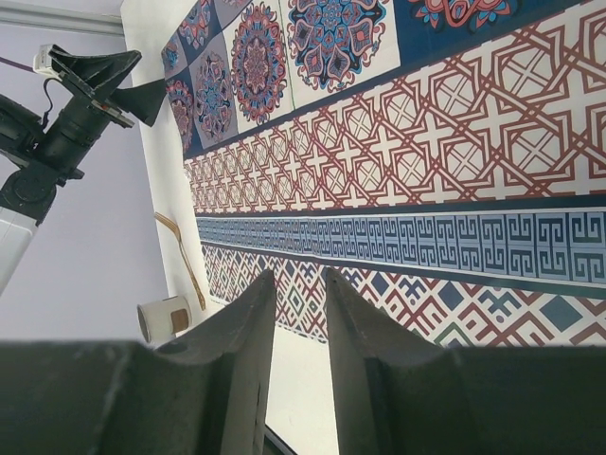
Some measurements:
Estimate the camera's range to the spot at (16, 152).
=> 0.497 m
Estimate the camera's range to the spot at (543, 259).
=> 0.187 m
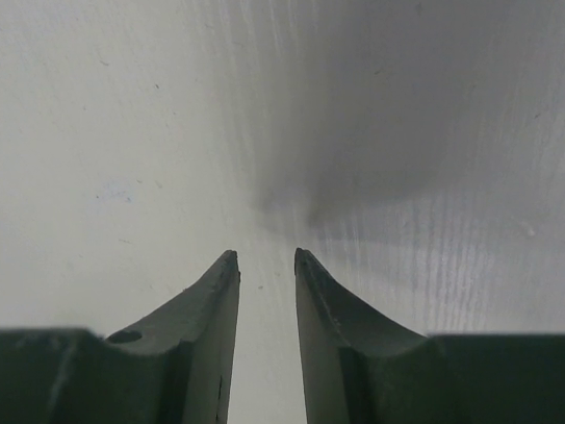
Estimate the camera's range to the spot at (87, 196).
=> 0.212 m
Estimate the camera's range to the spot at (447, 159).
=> 0.115 m
